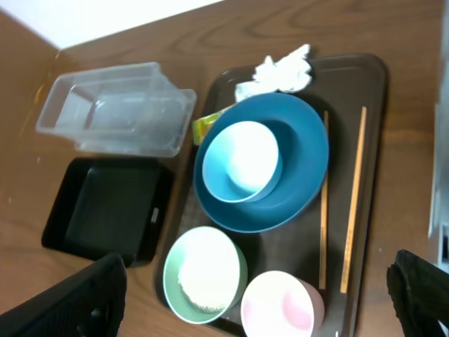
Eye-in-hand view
If the gripper's lateral error is its position minus the tissue near (283, 76)'s, with rightward positive in the camera view, is that error negative or positive?
Answer:
Negative
A stop to keep the tissue near (283, 76) from being dragged toward the gripper should go on which side of the tissue near (283, 76), right or left, in the camera's view?
Answer:
Left
